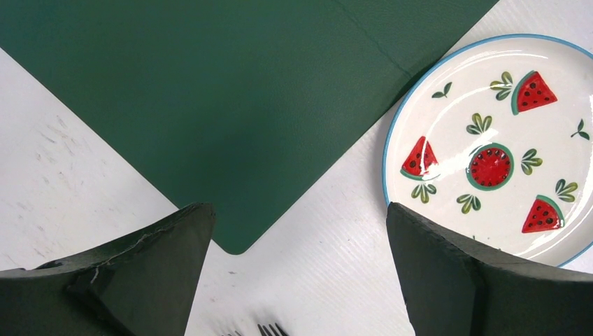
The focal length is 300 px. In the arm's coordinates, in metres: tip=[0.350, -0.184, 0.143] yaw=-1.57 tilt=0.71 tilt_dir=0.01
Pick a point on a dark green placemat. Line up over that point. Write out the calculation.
Dark green placemat: pixel (231, 90)
Where the gripper would land: (300, 169)
Gap right in the image ≈ -0.059 m
Gap up in the image ≈ 0.068 m
Image right, in the arm's axes = (cos(yaw), sin(yaw)) = (cos(-1.57), sin(-1.57)) = (0.001, -1.000)
Image up, in the arm's axes = (-sin(yaw), cos(yaw)) = (1.000, 0.001)
Move = gap right × image right + gap up × image up = -0.059 × (0.001, -1.000) + 0.068 × (1.000, 0.001) = (0.068, 0.059) m
Target = tip + move = (0.350, -0.184) + (0.068, 0.059) = (0.418, -0.125) m
Distance to move = √(0.068² + 0.059²) = 0.090 m
Lined up already (within 0.02 m)? 0.090 ≥ 0.02, so no
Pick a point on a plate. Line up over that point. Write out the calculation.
Plate: pixel (489, 153)
Where the gripper would land: (300, 169)
Gap right in the image ≈ 0.163 m
Gap up in the image ≈ 0.015 m
Image right, in the arm's axes = (cos(yaw), sin(yaw)) = (cos(-1.57), sin(-1.57)) = (0.001, -1.000)
Image up, in the arm's axes = (-sin(yaw), cos(yaw)) = (1.000, 0.001)
Move = gap right × image right + gap up × image up = 0.163 × (0.001, -1.000) + 0.015 × (1.000, 0.001) = (0.015, -0.163) m
Target = tip + move = (0.350, -0.184) + (0.015, -0.163) = (0.365, -0.347) m
Distance to move = √(0.015² + (-0.163)²) = 0.164 m
Lined up already (within 0.02 m)? 0.164 ≥ 0.02, so no
